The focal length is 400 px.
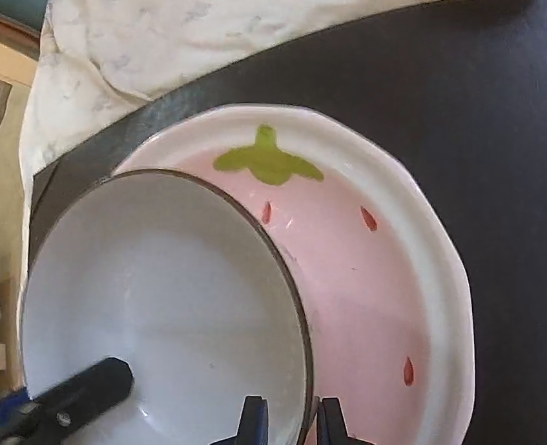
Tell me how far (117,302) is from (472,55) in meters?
0.20

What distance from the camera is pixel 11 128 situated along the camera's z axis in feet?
5.06

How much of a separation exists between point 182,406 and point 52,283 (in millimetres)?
71

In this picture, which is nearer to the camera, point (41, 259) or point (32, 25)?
point (41, 259)

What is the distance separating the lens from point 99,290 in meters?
0.14

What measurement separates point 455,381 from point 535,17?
188mm

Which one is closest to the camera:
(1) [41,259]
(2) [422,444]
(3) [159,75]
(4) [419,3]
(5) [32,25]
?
(2) [422,444]

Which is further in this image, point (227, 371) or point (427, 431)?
point (227, 371)

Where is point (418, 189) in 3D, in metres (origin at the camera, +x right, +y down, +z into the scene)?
(0.045, -0.012, 0.119)

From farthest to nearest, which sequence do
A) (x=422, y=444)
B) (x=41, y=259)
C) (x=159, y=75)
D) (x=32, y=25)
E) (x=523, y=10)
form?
(x=32, y=25)
(x=159, y=75)
(x=523, y=10)
(x=41, y=259)
(x=422, y=444)

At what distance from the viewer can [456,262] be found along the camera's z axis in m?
0.11

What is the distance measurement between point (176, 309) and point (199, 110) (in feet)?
0.45

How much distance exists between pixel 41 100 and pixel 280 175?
325mm

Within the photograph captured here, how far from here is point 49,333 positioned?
0.440ft

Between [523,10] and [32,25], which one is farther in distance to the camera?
[32,25]

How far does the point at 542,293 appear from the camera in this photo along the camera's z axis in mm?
128

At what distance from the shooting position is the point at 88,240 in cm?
13.7

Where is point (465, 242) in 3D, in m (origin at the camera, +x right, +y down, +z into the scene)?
(0.077, 0.005, 0.148)

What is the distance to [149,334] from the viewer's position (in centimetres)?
15.0

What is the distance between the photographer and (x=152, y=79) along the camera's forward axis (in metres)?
0.27

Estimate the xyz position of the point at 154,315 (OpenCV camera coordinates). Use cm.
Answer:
(-4.7, 3.5, 14.9)

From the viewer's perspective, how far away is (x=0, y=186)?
4.791ft

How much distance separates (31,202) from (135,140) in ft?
0.47
